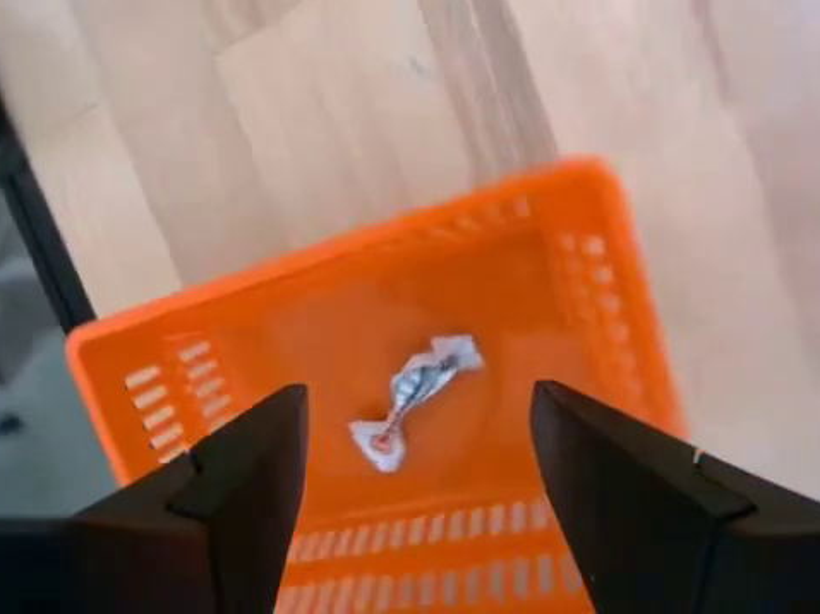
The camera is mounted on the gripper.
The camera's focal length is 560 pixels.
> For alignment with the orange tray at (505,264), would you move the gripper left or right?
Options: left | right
right
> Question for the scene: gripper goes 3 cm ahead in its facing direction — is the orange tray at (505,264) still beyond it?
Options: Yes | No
Yes
